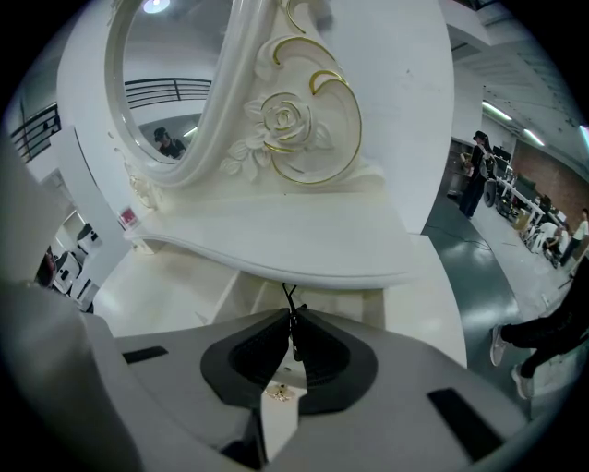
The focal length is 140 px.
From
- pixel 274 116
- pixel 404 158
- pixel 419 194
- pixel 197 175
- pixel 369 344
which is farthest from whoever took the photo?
pixel 197 175

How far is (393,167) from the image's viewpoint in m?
0.157

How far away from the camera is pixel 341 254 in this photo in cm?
10.9

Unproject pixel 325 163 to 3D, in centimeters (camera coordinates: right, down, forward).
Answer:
(3.7, -8.7, 15.6)

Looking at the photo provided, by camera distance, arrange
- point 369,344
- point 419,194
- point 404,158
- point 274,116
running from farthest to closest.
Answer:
point 419,194, point 404,158, point 274,116, point 369,344

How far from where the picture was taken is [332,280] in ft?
0.310

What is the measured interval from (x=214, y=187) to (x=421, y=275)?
371 millimetres

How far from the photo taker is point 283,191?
0.659ft

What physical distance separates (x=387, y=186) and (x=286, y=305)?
8.45 inches

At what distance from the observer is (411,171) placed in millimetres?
154

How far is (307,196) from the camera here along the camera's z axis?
0.624ft

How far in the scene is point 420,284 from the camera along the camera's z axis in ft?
0.489

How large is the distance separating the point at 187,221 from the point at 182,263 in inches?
3.78

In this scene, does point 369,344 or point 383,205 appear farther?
point 383,205

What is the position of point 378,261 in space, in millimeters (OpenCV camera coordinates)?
(65, 20, 97)

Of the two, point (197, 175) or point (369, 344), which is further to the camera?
point (197, 175)

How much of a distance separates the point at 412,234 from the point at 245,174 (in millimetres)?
315

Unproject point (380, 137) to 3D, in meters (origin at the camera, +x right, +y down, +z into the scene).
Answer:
(0.109, -0.126, 0.138)

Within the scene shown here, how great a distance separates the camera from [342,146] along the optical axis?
0.447ft

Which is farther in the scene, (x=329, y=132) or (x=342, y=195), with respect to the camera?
(x=342, y=195)

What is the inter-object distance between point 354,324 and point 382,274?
4.0cm

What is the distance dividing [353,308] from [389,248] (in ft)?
0.263

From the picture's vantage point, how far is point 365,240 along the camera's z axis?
11.7 cm
